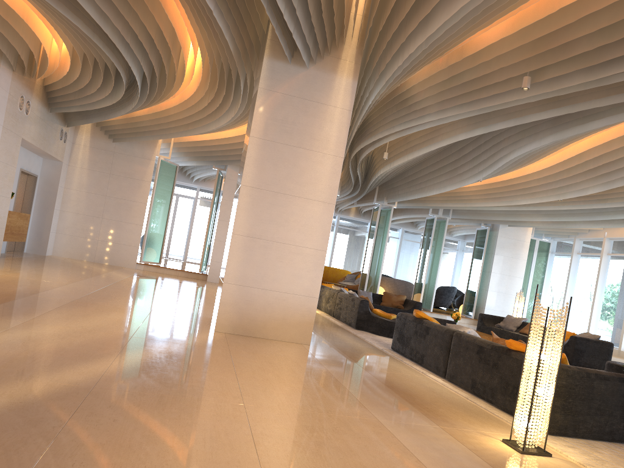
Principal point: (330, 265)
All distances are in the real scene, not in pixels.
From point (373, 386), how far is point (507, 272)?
14.4 meters

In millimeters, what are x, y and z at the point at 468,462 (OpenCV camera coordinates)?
(861, 1232, 3380)

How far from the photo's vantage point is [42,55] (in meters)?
11.5

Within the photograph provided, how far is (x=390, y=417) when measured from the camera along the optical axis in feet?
13.6

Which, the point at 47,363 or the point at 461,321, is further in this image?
the point at 461,321

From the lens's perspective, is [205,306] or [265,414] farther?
[205,306]

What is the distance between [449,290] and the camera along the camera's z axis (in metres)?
21.6

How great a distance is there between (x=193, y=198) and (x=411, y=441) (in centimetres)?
2116

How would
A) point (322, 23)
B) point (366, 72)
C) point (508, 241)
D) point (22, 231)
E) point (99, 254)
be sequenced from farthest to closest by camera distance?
point (508, 241) > point (99, 254) > point (22, 231) > point (366, 72) > point (322, 23)

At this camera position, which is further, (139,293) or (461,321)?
(461,321)

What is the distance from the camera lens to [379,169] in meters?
13.1

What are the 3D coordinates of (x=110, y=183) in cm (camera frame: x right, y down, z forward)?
(-638, -238, 1566)

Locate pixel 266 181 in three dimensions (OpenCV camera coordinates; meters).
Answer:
(-0.82, -1.06, 6.88)

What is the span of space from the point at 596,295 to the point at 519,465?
49.4 feet

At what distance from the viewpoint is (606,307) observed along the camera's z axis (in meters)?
16.6

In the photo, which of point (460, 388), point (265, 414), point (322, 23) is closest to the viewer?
point (265, 414)

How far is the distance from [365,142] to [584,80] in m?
5.12

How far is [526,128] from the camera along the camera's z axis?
28.4 ft

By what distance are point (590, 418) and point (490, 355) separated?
112 cm

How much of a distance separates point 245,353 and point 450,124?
18.2 feet

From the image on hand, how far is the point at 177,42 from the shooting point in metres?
8.55

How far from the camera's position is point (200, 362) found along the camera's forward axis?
192 inches

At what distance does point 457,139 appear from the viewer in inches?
354
